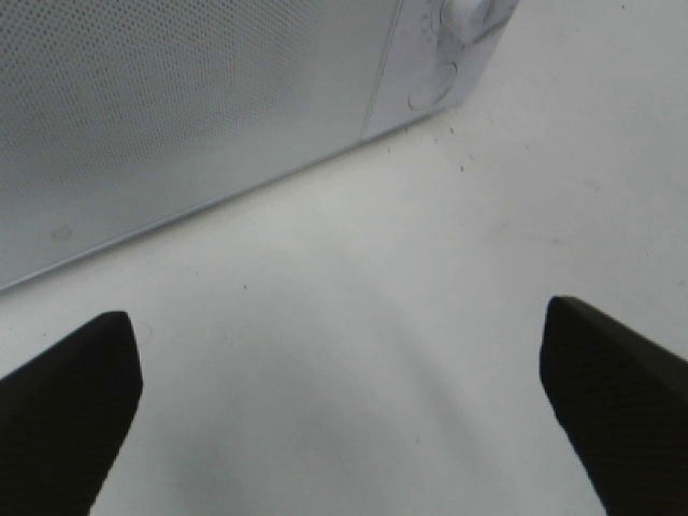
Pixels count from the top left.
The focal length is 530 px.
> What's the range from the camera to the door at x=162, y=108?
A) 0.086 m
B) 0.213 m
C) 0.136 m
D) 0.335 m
B) 0.213 m
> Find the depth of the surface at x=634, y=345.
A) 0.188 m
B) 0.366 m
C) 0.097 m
C) 0.097 m
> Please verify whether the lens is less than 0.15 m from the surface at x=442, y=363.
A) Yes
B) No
B) No
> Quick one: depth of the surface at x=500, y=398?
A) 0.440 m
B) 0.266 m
B) 0.266 m
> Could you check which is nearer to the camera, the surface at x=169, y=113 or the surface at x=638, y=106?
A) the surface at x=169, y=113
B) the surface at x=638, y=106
A) the surface at x=169, y=113
